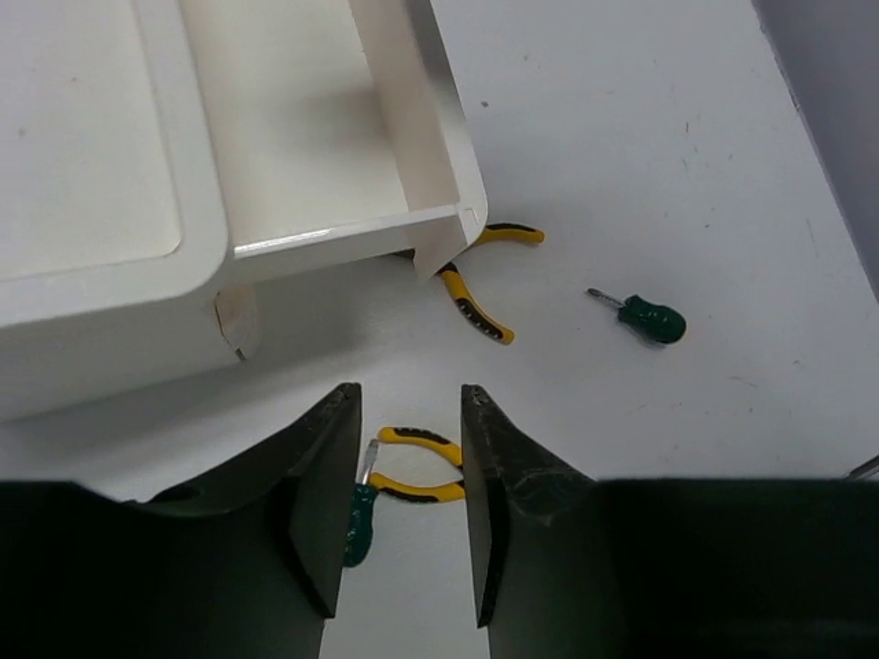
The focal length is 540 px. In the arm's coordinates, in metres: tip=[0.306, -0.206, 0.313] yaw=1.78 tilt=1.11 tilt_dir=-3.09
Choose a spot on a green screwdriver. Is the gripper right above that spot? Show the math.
Green screwdriver: at (657, 323)
Spot straight below the gripper: (311, 426)
Offset right in the picture ≈ 0.306 m
Offset up in the picture ≈ 0.098 m
Picture right, in the arm's axes = (cos(yaw), sin(yaw)) = (cos(1.78), sin(1.78)) = (-0.208, 0.978)
Picture up, in the arm's axes = (-sin(yaw), cos(yaw)) = (-0.978, -0.208)
Move = offset right × picture right + offset up × picture up = 0.306 × (-0.208, 0.978) + 0.098 × (-0.978, -0.208) = (-0.159, 0.279) m
Target = tip + move = (0.306, -0.206) + (-0.159, 0.279) = (0.147, 0.073) m
Distance to move = √((-0.159)² + 0.279²) = 0.321 m
Lined up (within 0.02 m)? 0.321 ≥ 0.02, so no
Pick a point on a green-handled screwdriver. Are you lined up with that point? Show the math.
Green-handled screwdriver: at (359, 541)
Spot straight below the gripper: (311, 426)
Offset right in the picture ≈ 0.037 m
Offset up in the picture ≈ -0.086 m
Picture right, in the arm's axes = (cos(yaw), sin(yaw)) = (cos(1.78), sin(1.78)) = (-0.208, 0.978)
Picture up, in the arm's axes = (-sin(yaw), cos(yaw)) = (-0.978, -0.208)
Move = offset right × picture right + offset up × picture up = 0.037 × (-0.208, 0.978) + (-0.086) × (-0.978, -0.208) = (0.076, 0.054) m
Target = tip + move = (0.306, -0.206) + (0.076, 0.054) = (0.382, -0.152) m
Distance to move = √(0.076² + 0.054²) = 0.093 m
Lined up (within 0.02 m)? 0.093 ≥ 0.02, so no
